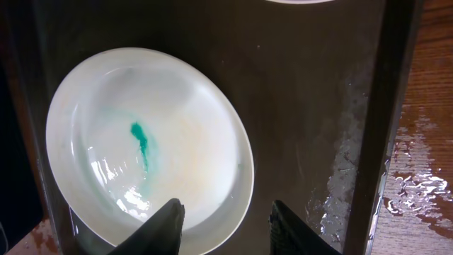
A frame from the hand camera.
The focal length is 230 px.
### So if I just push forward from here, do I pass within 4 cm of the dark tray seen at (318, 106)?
No.

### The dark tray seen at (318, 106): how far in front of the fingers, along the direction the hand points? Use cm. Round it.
9 cm in the pointing direction.

